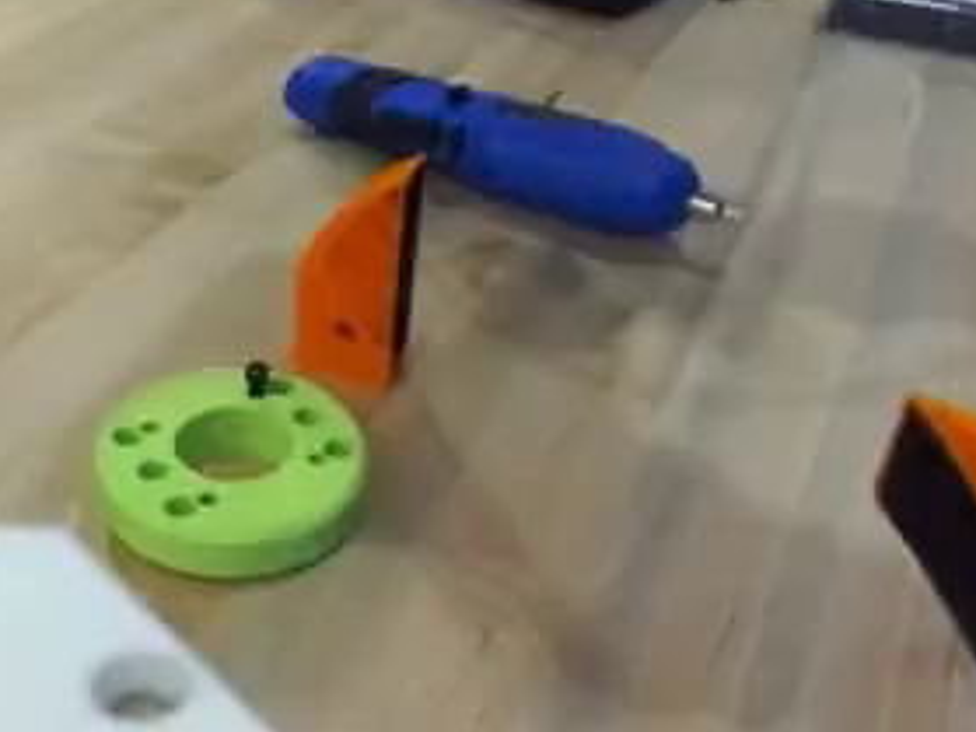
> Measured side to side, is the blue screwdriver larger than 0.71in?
yes
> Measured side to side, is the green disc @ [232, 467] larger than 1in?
yes
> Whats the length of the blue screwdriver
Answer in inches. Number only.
8.5
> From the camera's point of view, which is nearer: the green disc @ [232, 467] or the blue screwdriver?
green disc
